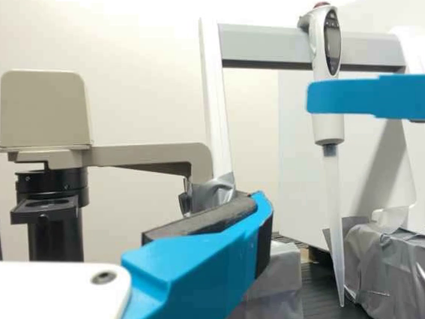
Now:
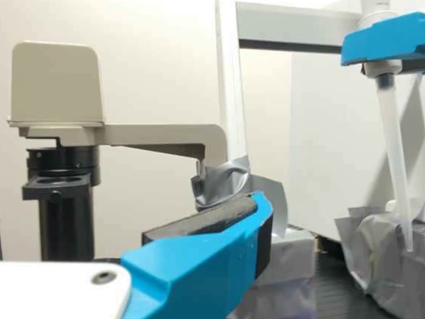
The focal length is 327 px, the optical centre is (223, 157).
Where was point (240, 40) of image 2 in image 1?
[224, 60]
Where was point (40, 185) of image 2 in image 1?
[28, 209]
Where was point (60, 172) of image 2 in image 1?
[48, 194]
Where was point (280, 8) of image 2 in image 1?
[261, 29]
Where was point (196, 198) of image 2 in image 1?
[184, 215]
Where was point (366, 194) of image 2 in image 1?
[352, 204]
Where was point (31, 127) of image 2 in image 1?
[20, 151]
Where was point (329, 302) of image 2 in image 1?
[319, 313]
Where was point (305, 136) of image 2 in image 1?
[293, 148]
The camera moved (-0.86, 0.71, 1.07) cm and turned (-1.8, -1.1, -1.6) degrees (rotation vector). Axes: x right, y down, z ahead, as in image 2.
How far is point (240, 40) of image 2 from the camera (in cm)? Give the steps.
Same point in image 1: (224, 60)
Lens distortion: small
With the camera's turn undone = (224, 60) rotated by (1.8, 1.1, 1.6) degrees = (233, 49)
Disparity in y = 49 - 40 = 9 px, too small to triangulate
Depth by eye ~ 37.9 cm
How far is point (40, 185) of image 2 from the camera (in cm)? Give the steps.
Same point in image 1: (28, 209)
Lens distortion: small
With the camera's turn undone = (28, 209) rotated by (1.8, 1.1, 1.6) degrees = (36, 193)
Disparity in y = 193 - 185 = 8 px, too small to triangulate
Depth by eye ~ 24.9 cm
